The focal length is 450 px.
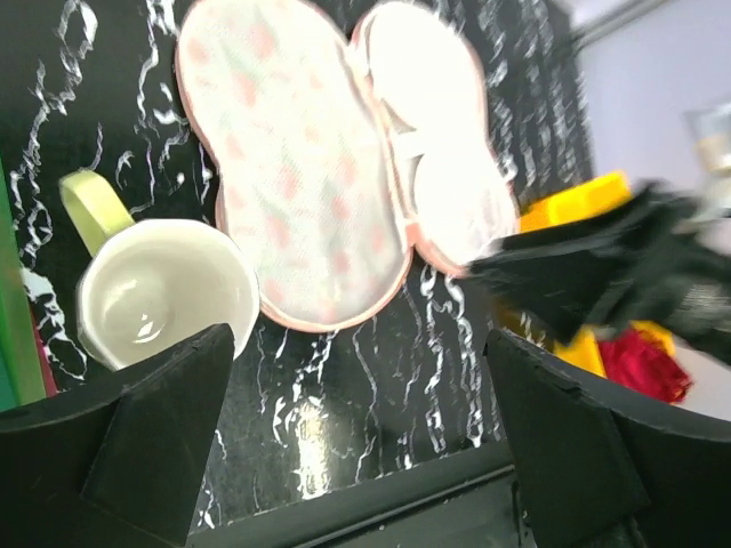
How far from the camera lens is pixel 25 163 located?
0.916 ft

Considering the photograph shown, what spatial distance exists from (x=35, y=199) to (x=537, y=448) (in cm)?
31.9

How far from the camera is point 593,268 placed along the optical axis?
0.258 m

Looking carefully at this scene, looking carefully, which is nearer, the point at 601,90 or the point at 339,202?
the point at 339,202

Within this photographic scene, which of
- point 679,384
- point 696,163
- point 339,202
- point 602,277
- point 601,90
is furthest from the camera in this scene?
point 601,90

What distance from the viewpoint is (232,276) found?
238 mm

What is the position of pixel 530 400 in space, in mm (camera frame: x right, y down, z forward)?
(41, 30, 111)

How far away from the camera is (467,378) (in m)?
0.502

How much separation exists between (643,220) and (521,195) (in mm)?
394

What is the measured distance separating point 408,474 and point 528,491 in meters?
0.351

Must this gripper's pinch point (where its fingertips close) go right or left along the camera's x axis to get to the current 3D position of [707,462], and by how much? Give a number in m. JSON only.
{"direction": "right", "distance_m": 0.043}

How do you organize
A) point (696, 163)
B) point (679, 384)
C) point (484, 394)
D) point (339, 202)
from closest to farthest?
point (339, 202), point (484, 394), point (679, 384), point (696, 163)

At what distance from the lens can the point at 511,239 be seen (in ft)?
1.023

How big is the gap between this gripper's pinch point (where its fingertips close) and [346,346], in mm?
263

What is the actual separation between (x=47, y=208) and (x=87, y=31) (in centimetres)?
13.4

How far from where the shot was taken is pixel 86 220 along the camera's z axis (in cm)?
22.3

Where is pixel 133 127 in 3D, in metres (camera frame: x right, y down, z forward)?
(-0.171, -0.110, 0.321)

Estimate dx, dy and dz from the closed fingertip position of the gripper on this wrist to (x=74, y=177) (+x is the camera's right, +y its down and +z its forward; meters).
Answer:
(-0.138, -0.068, 0.062)

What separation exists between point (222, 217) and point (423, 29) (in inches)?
13.33

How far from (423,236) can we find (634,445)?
15.76 inches

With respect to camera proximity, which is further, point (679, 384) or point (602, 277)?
point (679, 384)

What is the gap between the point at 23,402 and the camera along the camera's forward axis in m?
0.254

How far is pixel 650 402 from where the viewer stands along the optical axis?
0.085 m

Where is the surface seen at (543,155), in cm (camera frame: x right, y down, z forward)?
(26.8, -18.7, 67.6)

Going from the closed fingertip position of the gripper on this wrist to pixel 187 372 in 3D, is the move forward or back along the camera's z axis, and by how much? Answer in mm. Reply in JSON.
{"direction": "back", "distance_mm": 39}

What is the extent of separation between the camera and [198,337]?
0.126 m

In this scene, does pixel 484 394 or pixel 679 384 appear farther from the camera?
pixel 679 384
